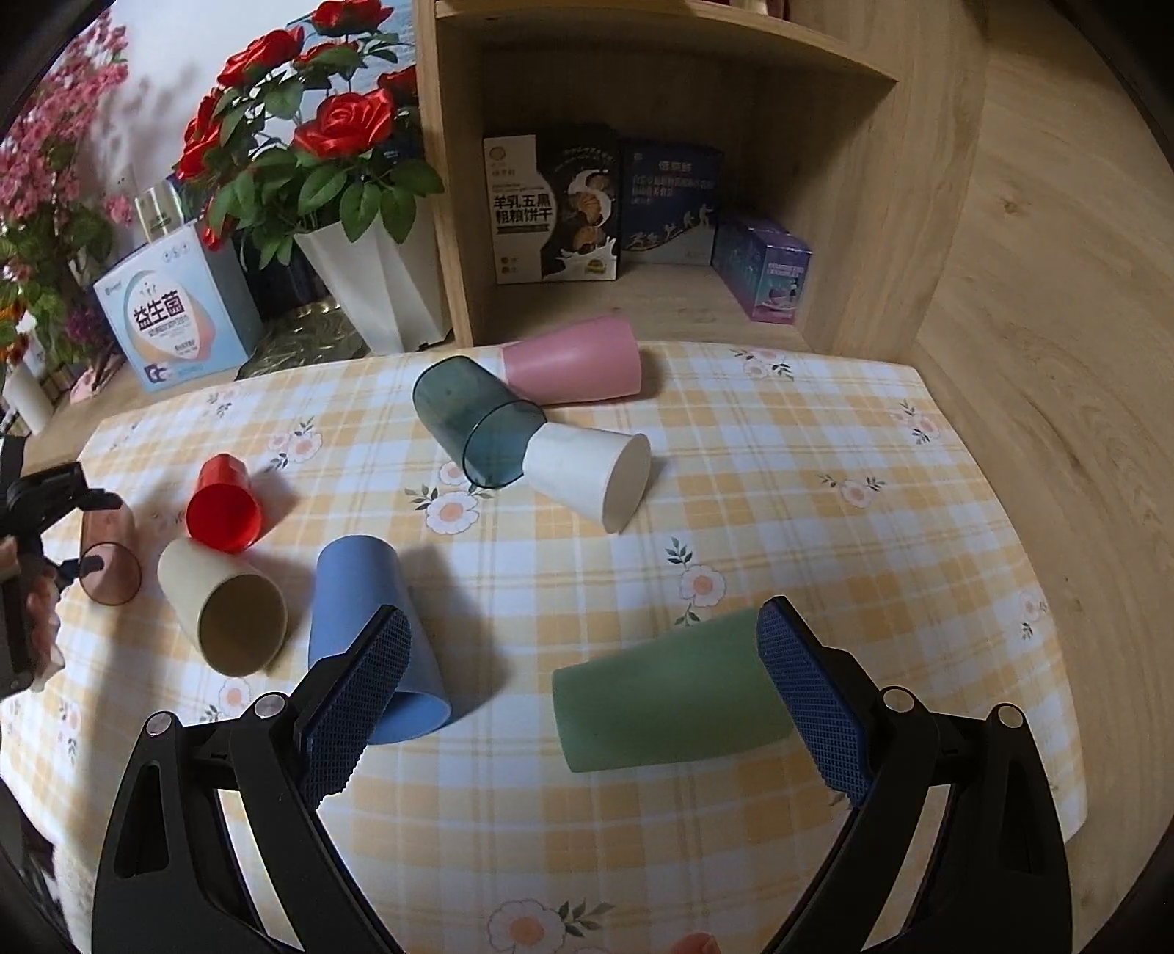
width of the white cup located at x=596, y=472 in meters? Just the number.
=> 0.054
Find the distance between the blue cup located at x=360, y=574 and the camera. In meters, please. Just the number.
=> 0.217
Any idea how far the pink cup located at x=588, y=359 is from the blue cup located at x=360, y=574 in meters? Just the number.
=> 0.231
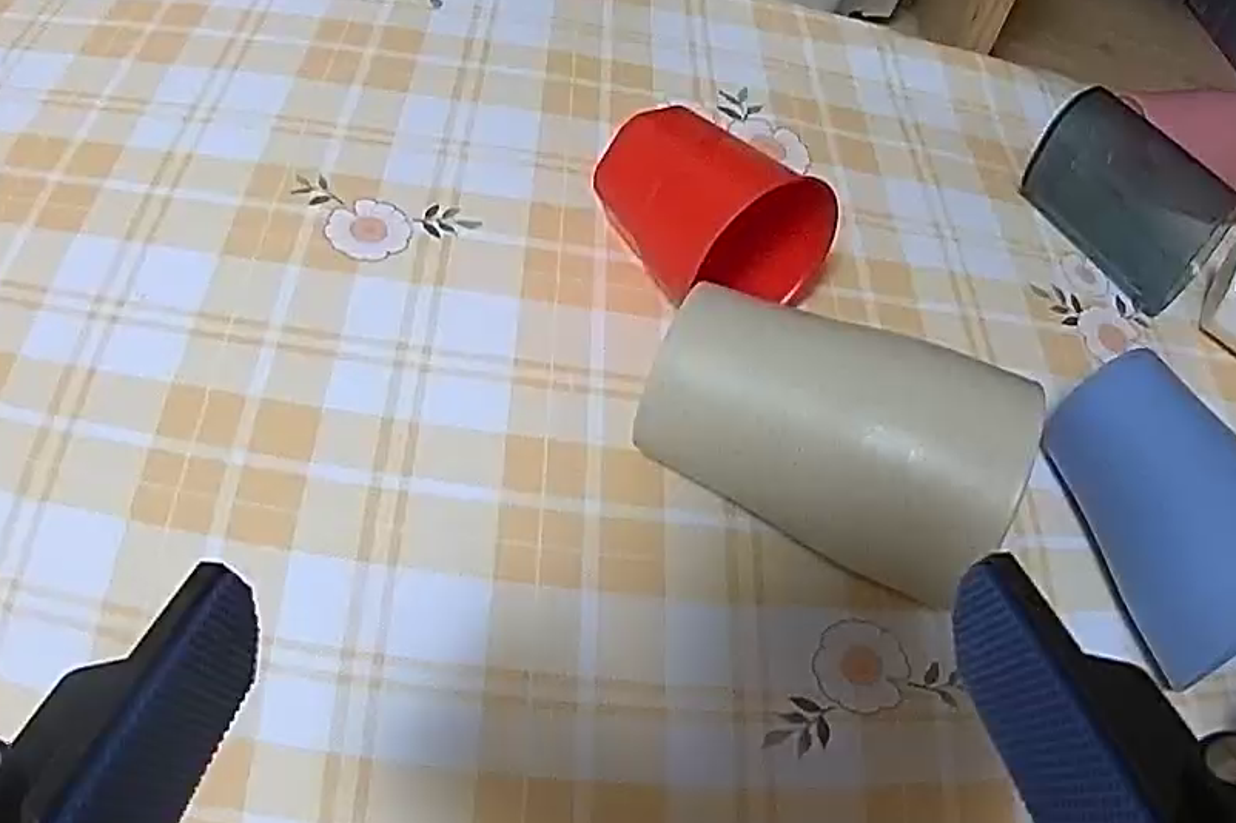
width of the beige cup located at x=883, y=450 in meters? Just the number.
=> 0.063
Find the distance between the red cup located at x=695, y=201 and the camera. In meters, please. Just the number.
=> 0.296
Any idea how far the red cup located at x=695, y=201 is from the beige cup located at x=883, y=450 in meters? Just the number.
=> 0.103
